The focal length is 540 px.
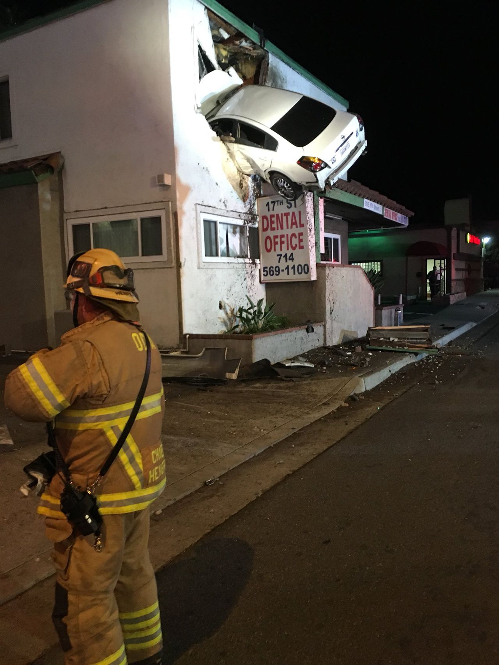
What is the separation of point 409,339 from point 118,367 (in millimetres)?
10964

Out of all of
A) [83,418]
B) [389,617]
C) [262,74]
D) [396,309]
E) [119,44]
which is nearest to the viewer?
[83,418]

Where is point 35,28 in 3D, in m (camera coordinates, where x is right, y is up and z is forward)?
(-4.32, 6.14, 10.82)

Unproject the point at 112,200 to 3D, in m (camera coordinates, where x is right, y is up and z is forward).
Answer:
(-2.60, 2.51, 10.16)

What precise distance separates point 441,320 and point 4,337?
14171mm

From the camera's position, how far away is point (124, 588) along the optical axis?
2432 millimetres

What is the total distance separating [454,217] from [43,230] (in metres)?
30.5

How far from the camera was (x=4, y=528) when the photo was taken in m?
4.04

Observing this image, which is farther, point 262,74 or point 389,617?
point 262,74

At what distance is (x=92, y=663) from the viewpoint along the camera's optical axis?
219cm

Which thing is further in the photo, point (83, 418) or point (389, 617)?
point (389, 617)

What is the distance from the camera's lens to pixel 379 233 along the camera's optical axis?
95.0 ft

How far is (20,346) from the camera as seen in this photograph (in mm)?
11047

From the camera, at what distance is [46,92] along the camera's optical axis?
427 inches

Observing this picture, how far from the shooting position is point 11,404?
213 centimetres

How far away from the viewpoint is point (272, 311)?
11.7m

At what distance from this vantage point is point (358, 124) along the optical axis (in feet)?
35.0

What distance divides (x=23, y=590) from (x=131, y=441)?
1.72 metres

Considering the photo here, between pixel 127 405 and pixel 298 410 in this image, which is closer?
pixel 127 405

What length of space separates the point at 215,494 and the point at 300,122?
792 centimetres

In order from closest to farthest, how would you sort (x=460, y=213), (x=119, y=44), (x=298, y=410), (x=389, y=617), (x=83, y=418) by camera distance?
(x=83, y=418) < (x=389, y=617) < (x=298, y=410) < (x=119, y=44) < (x=460, y=213)

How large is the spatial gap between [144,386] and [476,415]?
5.78 meters

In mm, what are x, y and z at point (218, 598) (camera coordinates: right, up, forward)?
(-187, -1607, 3236)
